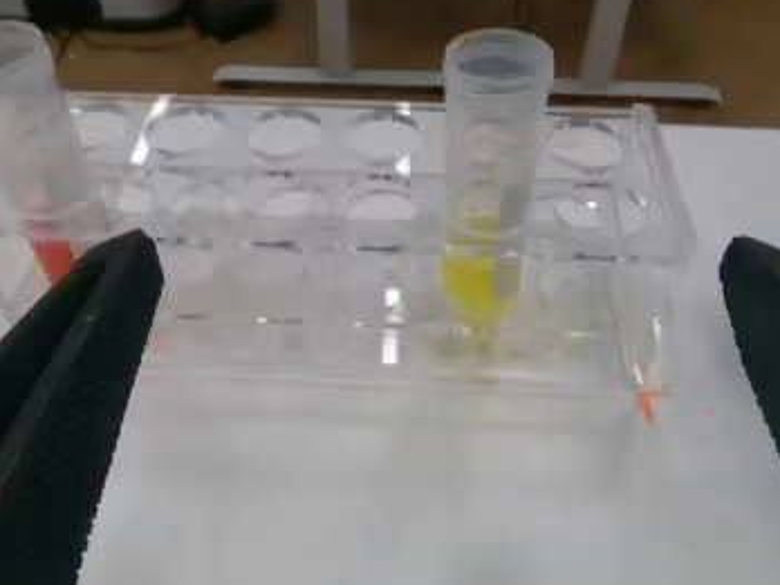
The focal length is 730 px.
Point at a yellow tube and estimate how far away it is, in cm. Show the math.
Location: (491, 171)
Endpoints: (447, 186), (533, 187)
Size in the image = √((533 - 447)² + (187 - 186)²) = 86 px
Real size ≈ 2.6 cm
Depth = focal length · real size / size in the image = 730 · 2.6 / 86 = 22.1 cm
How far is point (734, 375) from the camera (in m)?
0.28
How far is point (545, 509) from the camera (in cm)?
24.1
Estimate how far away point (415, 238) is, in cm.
23.4
